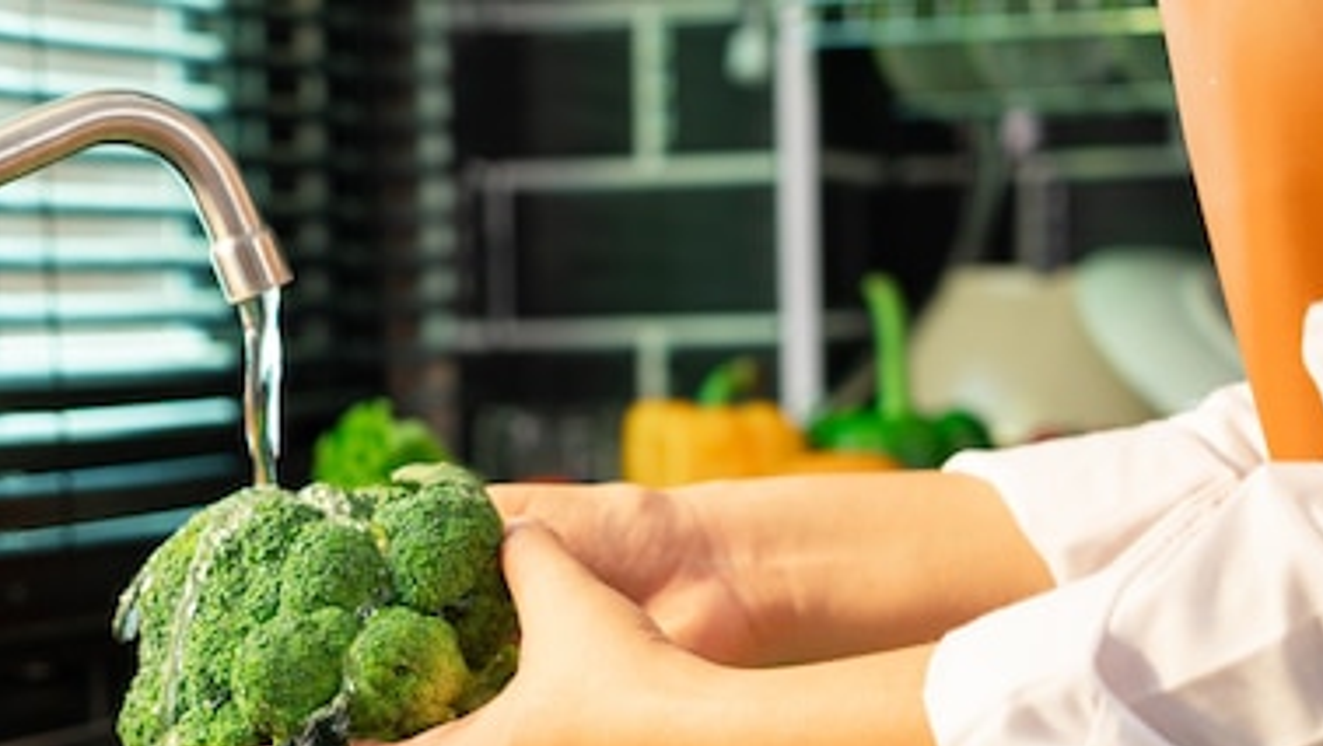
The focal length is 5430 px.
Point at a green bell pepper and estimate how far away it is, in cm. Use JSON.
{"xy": [894, 397], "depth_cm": 262.6}
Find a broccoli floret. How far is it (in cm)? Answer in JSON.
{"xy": [316, 625], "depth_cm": 168.3}
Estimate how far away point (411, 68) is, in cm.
263.2
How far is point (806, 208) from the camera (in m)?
2.864
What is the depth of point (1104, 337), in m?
2.835
